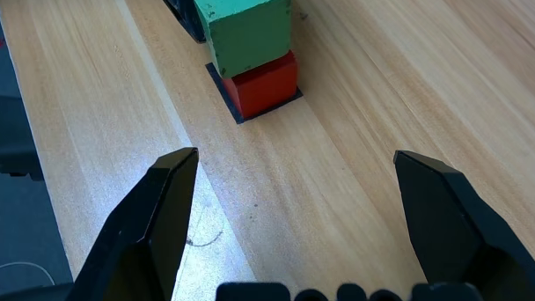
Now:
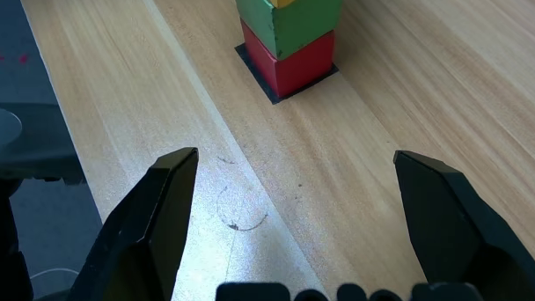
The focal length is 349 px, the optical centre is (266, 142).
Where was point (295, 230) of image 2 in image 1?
[247, 248]
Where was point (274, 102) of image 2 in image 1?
[238, 122]
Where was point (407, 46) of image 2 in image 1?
[370, 77]
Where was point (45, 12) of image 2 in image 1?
[18, 11]
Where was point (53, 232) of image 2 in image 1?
[17, 224]
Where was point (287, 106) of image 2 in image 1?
[250, 126]
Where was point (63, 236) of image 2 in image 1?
[28, 228]
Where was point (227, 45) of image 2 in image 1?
[198, 61]
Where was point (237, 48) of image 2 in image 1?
[207, 66]
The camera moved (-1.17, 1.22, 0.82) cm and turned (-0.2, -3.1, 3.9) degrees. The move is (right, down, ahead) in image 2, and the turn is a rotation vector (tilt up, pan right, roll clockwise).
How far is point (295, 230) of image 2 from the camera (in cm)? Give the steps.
Same point in image 1: (247, 248)
Lens distortion: small
Without the rotation = (247, 248) rotated by (0.2, 3.1, -3.9) degrees = (273, 247)
Parallax in x = 273 - 295 = -22 px
Pixels from centre = 273 - 266 = 7 px
Depth = (focal length × move right - pixels from centre × move ahead) / parallax = (349 × (-1.17) - 7 × 0.82) / (-22) = (-408.33 - 5.74) / (-22) = -414.07 / (-22) = 18.8 cm
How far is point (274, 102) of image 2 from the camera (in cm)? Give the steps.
Same point in image 1: (238, 122)
Lens distortion: small
Without the rotation = (238, 122) rotated by (0.2, 3.1, -3.9) degrees = (256, 122)
Parallax in y = 122 - 102 = 20 px
Pixels from centre = 122 - 142 = -20 px
Depth = (focal length × move down - pixels from centre × move ahead) / parallax = (349 × 1.22 - (-20) × 0.82) / 20 = (425.78 - (-16.4)) / 20 = 442.18 / 20 = 22.1 cm
